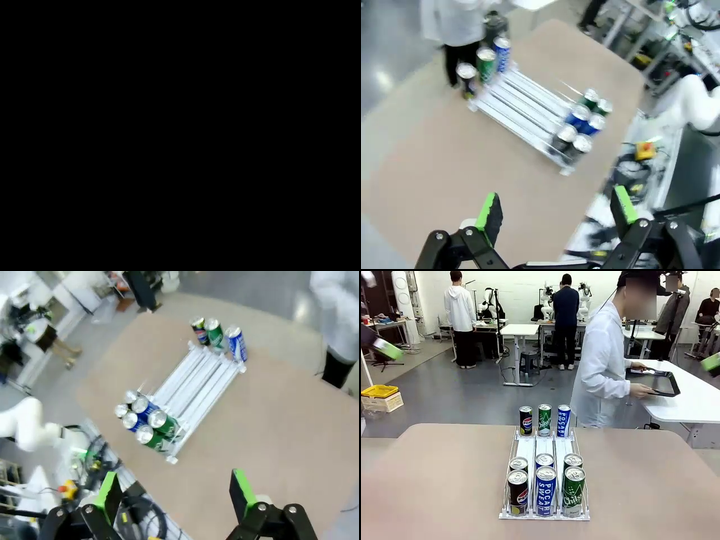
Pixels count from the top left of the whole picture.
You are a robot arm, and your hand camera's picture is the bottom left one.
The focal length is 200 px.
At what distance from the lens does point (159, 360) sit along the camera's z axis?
0.807m

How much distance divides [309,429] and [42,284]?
175.33 inches

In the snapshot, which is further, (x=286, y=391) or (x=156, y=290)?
(x=156, y=290)

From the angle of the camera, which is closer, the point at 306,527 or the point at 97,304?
the point at 306,527

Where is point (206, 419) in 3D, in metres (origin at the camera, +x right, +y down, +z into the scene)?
(0.082, 0.027, 0.616)

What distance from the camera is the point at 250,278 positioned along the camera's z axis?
213.0 cm

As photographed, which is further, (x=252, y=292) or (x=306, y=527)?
(x=252, y=292)

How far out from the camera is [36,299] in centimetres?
277.7

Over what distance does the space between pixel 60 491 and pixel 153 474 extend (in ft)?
1.931

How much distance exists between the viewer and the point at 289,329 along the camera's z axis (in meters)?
1.620

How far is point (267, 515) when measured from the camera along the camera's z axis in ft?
0.283

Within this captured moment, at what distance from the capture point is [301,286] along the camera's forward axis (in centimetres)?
175.7

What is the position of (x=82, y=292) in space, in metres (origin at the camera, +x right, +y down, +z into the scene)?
(-1.833, -2.246, 3.078)

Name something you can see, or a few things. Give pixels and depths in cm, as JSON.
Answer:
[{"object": "rack", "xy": [193, 386], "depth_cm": 68.0}]

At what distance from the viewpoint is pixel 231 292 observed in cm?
214.7

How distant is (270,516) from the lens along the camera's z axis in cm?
8.9

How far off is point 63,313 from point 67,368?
1416 millimetres

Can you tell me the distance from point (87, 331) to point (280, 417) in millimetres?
3734
